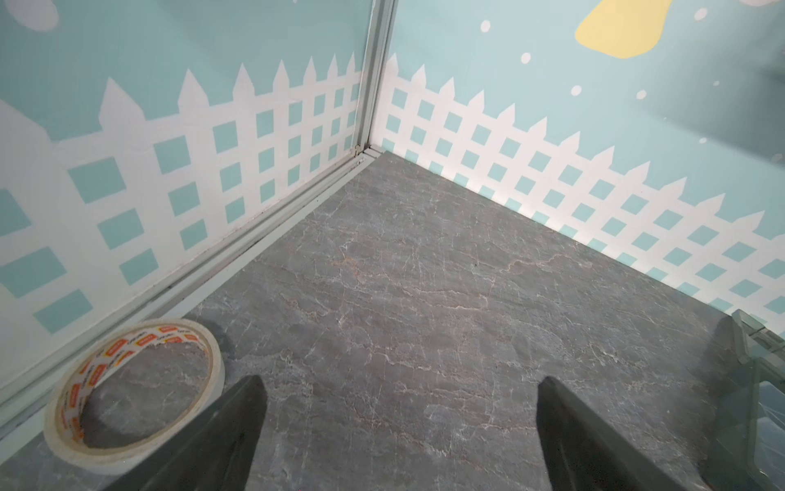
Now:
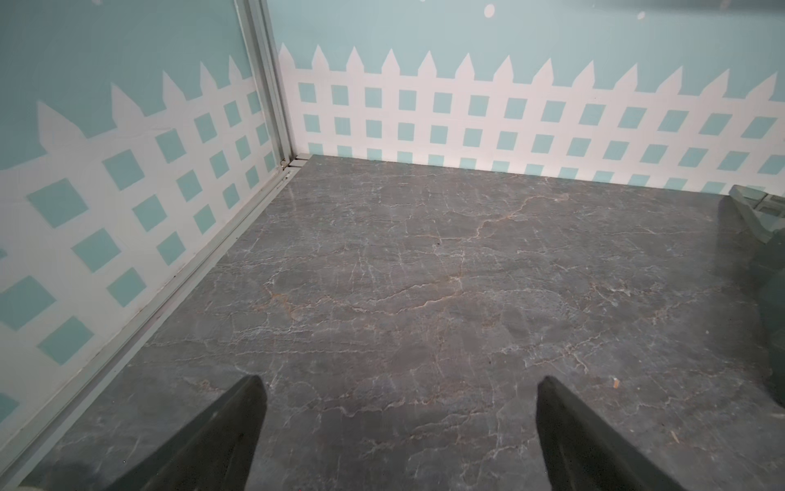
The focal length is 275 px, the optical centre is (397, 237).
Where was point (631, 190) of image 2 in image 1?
[647, 280]
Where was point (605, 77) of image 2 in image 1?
[656, 178]
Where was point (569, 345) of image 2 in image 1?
[558, 378]
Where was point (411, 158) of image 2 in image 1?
[466, 183]
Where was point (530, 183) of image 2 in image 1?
[562, 242]
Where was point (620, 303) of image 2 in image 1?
[607, 365]
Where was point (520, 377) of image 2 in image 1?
[516, 385]
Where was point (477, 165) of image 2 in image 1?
[521, 209]
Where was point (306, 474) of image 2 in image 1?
[357, 387]
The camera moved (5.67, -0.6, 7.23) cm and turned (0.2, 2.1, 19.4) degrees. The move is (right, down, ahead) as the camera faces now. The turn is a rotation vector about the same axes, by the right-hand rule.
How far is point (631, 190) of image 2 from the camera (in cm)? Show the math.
Match in image 1: (647, 280)
Lens distortion: small
Without the rotation = (647, 280) rotated by (-0.2, -2.1, -19.4) degrees = (630, 198)
Shift in y = 198 − 190 = 8 px, too small to triangulate
Depth ≈ 44.1 cm
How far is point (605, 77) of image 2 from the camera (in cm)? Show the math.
Match in image 1: (656, 178)
Lens distortion: small, but non-square pixels can throw off triangulation
Depth ≈ 41.2 cm
